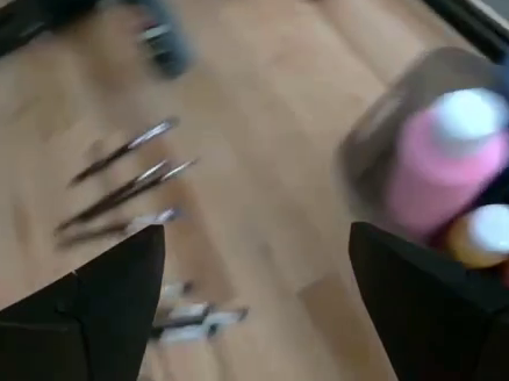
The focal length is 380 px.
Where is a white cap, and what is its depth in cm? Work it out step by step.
Pixel: (472, 109)
Endpoints: (464, 90), (478, 147)
Apparent size = √((478 − 464)² + (147 − 90)²) = 59 px
Physical size ≈ 2.9 cm
Distance from the camera = focal length × physical size / apparent size = 380 × 2.9 / 59 = 18.7 cm
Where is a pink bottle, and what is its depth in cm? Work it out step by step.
Pixel: (454, 144)
Endpoints: (406, 120), (481, 190)
Apparent size = √((481 − 406)² + (190 − 120)²) = 103 px
Physical size ≈ 5.4 cm
Distance from the camera = focal length × physical size / apparent size = 380 × 5.4 / 103 = 19.9 cm
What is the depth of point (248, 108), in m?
0.402
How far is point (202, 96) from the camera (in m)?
0.423
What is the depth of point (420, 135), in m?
0.202
